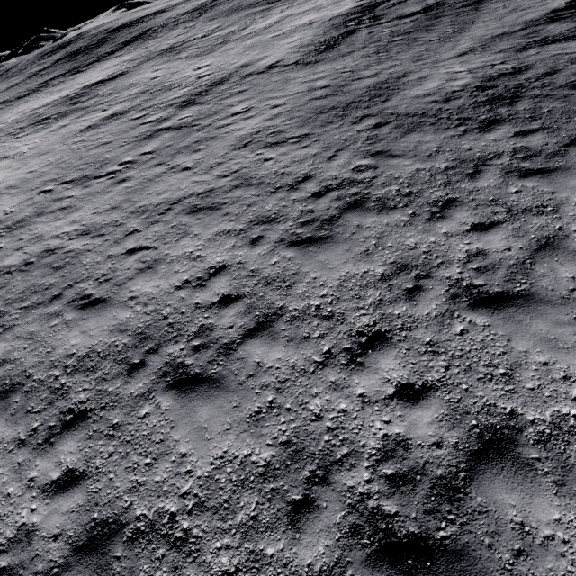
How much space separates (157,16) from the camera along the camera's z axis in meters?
51.5

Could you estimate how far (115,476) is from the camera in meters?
4.71

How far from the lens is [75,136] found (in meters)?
19.4

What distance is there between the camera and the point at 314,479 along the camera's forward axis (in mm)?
4109

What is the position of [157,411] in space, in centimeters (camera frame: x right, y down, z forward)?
(-237, 226, 526)

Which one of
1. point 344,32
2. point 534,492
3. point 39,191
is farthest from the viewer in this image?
point 344,32

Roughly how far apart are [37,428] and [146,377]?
87.2 inches

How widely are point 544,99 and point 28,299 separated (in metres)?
16.4

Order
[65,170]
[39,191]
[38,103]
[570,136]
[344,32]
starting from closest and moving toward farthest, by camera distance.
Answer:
[570,136], [39,191], [65,170], [344,32], [38,103]

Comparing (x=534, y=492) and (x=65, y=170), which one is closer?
(x=534, y=492)

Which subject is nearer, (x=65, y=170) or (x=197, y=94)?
(x=65, y=170)

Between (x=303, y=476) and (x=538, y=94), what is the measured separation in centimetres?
1262

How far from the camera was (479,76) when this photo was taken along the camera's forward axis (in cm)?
1065

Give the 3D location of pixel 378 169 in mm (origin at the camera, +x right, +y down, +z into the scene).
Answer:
(2633, -3445, 8383)

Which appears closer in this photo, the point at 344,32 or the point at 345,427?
the point at 345,427

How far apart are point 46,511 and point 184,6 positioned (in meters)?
71.2

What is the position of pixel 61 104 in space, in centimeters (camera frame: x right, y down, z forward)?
(-2314, -1872, 2944)

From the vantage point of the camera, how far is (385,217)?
711 cm

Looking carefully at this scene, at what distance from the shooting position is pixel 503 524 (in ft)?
11.3

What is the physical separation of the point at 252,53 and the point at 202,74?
4018 mm

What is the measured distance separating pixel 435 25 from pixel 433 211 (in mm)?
15214

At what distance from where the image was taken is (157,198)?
414 inches

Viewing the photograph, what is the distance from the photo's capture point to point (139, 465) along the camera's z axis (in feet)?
15.5
